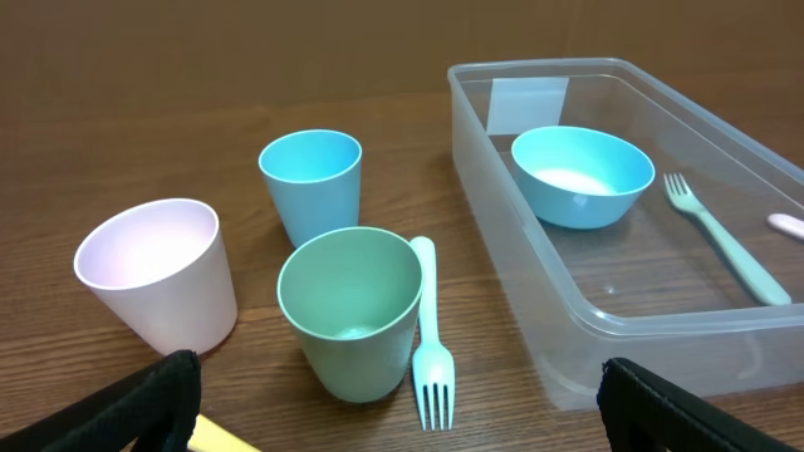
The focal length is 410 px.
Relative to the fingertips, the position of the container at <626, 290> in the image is higher.
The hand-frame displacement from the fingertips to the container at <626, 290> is 0.169 m right, 0.107 m down and 0.186 m forward.
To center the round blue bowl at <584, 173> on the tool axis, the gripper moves 0.176 m right and 0.055 m down.
